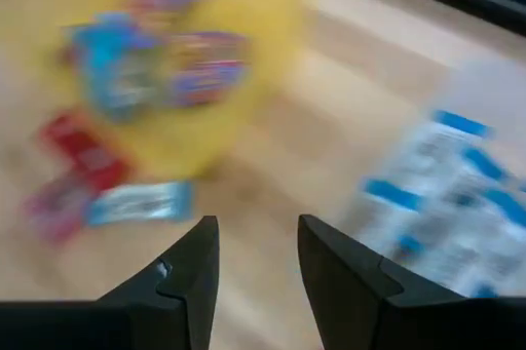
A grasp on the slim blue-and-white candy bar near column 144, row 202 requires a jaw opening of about 3.0 cm.
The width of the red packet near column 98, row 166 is 3.3 cm.
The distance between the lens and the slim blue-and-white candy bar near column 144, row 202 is 28.2 cm.
